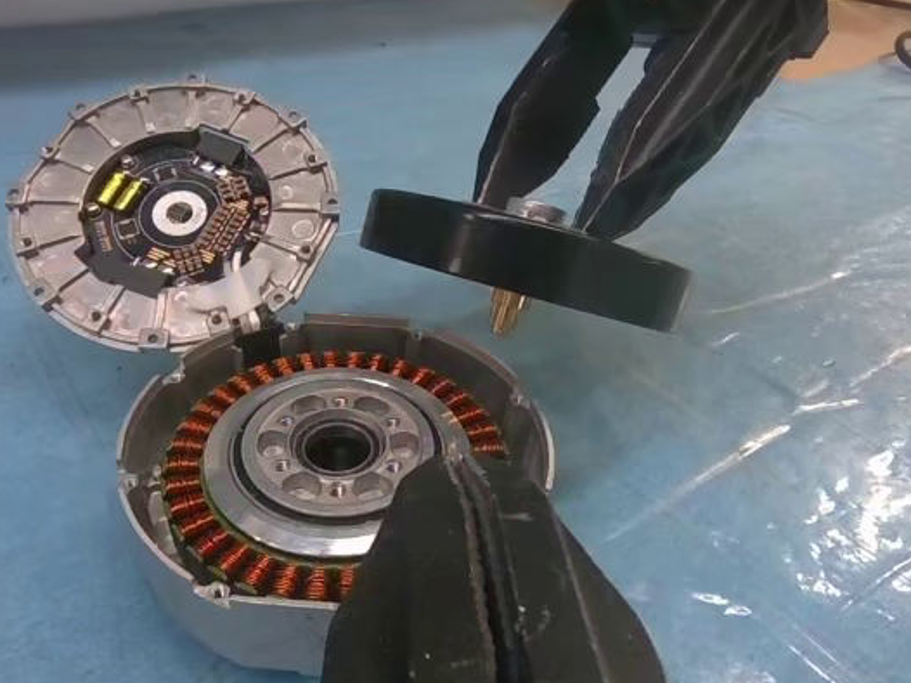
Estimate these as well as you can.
Q1. please estimate depth for the lid
Give it in cm. Answer in a sentence.
A1. Its depth is about 19.7 cm.

Q2. Tell me how wide the lid is. Give it in cm. Tell me briefly.
A2. The lid: about 9.2 cm.

